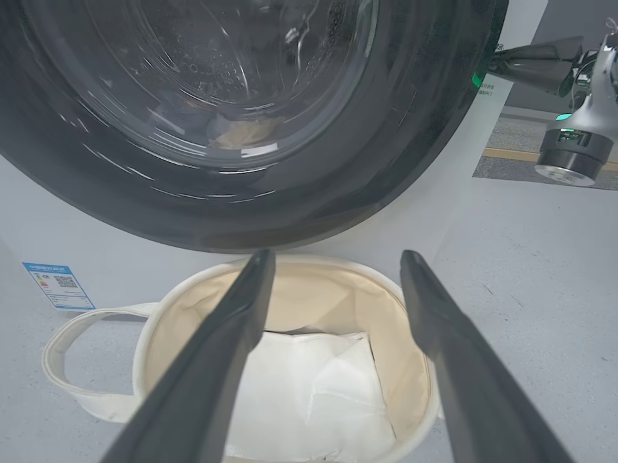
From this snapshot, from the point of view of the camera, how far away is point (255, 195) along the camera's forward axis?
0.37 metres

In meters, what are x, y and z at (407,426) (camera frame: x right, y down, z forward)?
(0.096, 0.193, 0.304)

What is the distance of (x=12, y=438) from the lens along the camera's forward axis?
0.45 meters

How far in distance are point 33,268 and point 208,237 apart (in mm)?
306

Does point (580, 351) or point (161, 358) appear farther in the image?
point (580, 351)

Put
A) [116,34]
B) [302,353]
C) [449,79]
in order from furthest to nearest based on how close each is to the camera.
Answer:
[302,353] → [116,34] → [449,79]

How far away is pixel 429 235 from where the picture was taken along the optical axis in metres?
0.42

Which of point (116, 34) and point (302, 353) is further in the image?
point (302, 353)

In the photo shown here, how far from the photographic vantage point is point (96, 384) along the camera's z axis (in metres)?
0.51

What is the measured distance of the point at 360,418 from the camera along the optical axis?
403mm

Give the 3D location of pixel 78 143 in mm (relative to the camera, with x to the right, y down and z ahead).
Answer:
(-232, -89, 340)

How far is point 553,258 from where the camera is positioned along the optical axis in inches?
29.56

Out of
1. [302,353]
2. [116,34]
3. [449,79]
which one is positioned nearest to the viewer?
[449,79]

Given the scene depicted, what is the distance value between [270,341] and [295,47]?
0.38 meters

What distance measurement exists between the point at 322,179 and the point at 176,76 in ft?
0.64

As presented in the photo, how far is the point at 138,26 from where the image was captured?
31.9cm

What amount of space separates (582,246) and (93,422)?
44.51 inches

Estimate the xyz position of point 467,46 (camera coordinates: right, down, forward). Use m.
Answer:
(0.126, -0.149, 0.235)

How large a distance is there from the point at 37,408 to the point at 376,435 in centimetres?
47.9

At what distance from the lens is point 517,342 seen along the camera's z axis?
57.2cm

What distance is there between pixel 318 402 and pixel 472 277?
0.47 m

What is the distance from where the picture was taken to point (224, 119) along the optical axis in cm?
39.0

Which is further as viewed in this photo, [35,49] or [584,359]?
[584,359]
